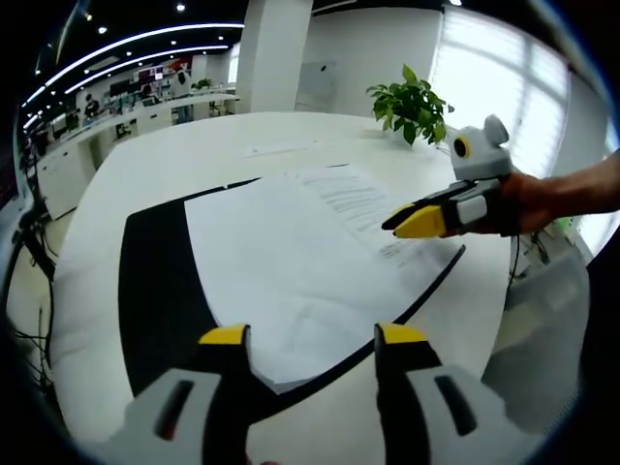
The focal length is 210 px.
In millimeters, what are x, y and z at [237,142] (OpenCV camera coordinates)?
(-210, -254, 509)

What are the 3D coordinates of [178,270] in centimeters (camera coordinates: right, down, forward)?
(-14.7, 4.2, 18.8)

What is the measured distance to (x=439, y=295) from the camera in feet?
0.697

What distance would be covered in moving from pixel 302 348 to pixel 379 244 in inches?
6.41

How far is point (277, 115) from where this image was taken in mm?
885

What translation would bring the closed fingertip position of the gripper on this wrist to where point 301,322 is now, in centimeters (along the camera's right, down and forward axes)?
(-1.3, 2.1, 5.3)

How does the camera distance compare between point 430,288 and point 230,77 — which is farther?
point 230,77

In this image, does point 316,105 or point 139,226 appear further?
point 316,105

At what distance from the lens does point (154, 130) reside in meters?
1.401

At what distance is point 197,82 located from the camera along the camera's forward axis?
3.598 meters

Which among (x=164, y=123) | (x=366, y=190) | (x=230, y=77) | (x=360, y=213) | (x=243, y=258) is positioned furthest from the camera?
(x=230, y=77)

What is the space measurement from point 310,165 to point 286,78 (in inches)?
108.95

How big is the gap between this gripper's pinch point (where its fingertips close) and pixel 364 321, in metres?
0.078

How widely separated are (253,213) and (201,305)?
0.147 meters

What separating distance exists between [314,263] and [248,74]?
293.3 centimetres

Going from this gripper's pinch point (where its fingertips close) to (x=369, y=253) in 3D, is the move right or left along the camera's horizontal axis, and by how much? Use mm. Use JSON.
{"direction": "right", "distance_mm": 66}

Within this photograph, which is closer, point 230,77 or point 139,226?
point 139,226

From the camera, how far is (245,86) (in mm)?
2171

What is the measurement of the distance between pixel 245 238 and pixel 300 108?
146.19 inches

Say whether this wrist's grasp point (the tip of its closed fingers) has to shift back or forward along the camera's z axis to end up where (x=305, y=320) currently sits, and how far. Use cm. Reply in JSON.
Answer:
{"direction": "forward", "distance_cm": 5.5}

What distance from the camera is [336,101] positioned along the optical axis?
2616 mm

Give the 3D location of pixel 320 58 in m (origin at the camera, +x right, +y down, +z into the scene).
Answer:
(0.126, -2.810, 2.400)

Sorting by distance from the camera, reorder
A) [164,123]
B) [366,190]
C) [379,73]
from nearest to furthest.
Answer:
[366,190] → [164,123] → [379,73]

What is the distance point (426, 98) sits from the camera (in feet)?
2.180

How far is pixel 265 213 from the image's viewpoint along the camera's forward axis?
10.90 inches

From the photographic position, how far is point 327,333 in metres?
0.163
